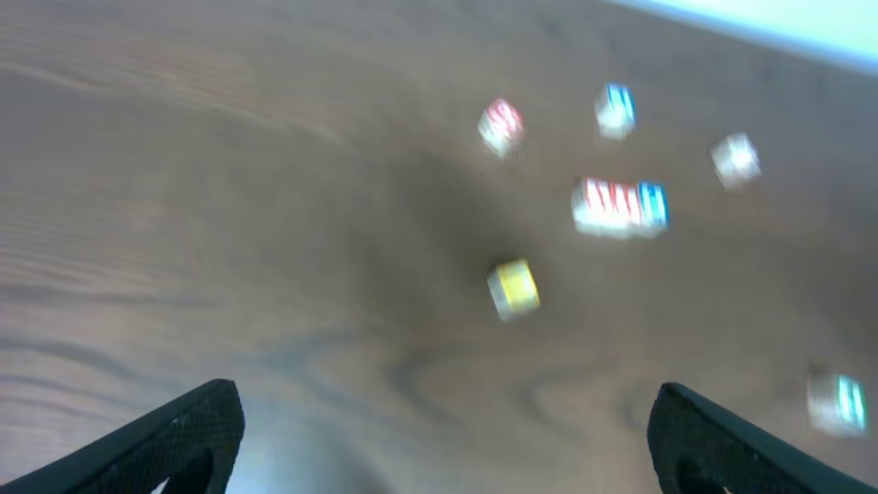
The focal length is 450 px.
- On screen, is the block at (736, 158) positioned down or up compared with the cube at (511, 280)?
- Up
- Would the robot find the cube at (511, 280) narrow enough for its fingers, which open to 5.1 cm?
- Yes
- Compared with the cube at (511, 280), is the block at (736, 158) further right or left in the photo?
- Right
